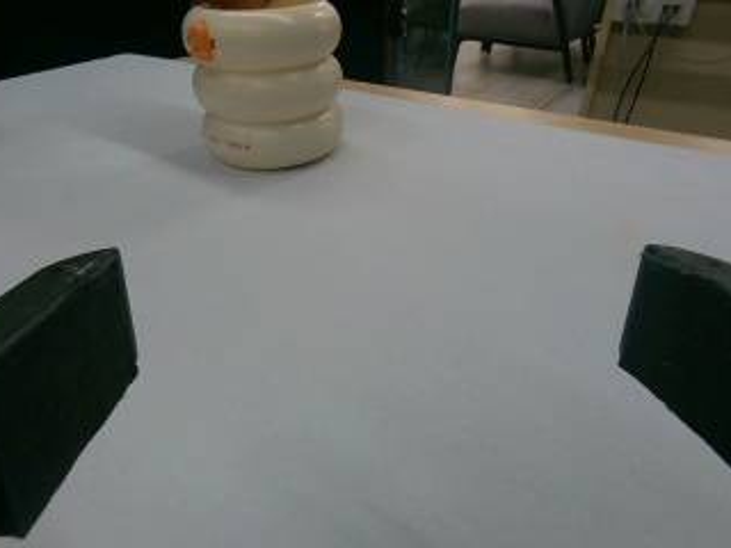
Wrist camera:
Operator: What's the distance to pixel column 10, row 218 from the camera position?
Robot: Roughly 289 millimeters.
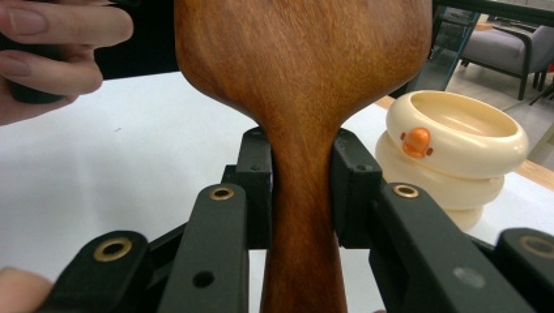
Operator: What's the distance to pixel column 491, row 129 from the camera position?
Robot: Roughly 229 millimeters.
